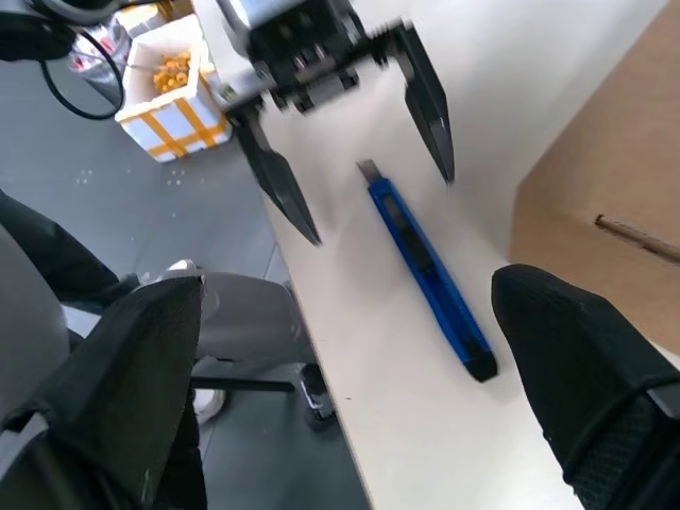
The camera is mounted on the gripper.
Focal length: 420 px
Q1. depth of the spot at pixel x=582, y=217
(in m)
A1. Somewhere near 0.131 m.

Q2. What is the distance between the camera and the spot at pixel x=400, y=39, in m?
A2. Around 0.205 m.

Q3. Which has the larger distance to the camera, the spot at pixel x=271, y=191 or the spot at pixel x=312, y=247?
A3. The spot at pixel x=312, y=247 is further away.

